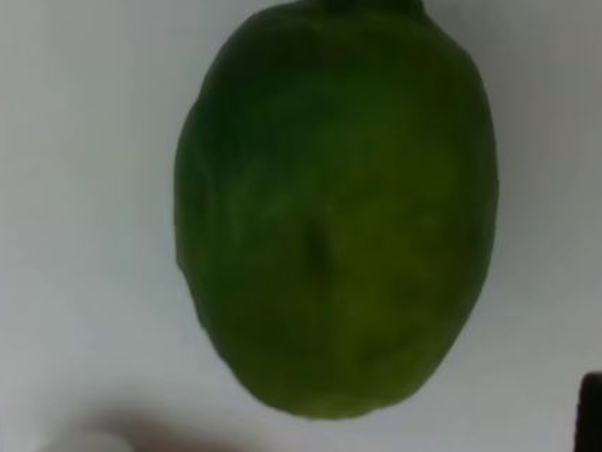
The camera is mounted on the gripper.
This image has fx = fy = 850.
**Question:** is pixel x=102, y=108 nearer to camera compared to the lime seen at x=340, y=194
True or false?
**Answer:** false

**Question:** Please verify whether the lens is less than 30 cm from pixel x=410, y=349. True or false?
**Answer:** true

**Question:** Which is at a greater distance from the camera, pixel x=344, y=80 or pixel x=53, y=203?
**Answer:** Pixel x=53, y=203, by depth.

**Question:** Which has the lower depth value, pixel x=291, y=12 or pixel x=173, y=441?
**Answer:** The nearer one is pixel x=291, y=12.

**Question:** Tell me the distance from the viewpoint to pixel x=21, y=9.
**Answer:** The camera is 21 cm from pixel x=21, y=9.

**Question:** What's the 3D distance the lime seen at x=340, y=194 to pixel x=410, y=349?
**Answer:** I get 3 cm.

